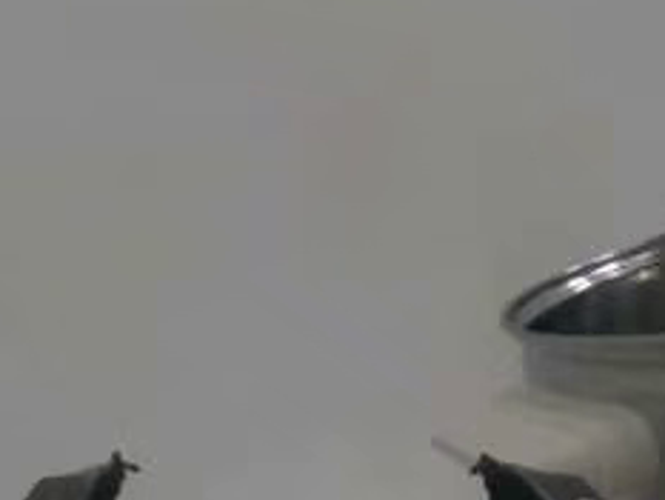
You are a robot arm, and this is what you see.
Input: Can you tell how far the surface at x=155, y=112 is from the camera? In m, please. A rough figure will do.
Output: Roughly 0.67 m.
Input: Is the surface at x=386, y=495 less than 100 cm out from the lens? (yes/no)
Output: Yes.
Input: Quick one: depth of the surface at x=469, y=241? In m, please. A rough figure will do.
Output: Roughly 0.70 m.
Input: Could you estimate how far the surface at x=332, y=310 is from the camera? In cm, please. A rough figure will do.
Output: Roughly 69 cm.
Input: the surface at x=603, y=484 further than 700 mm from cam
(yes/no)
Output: No.
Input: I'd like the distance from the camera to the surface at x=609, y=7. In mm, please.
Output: Roughly 709 mm.
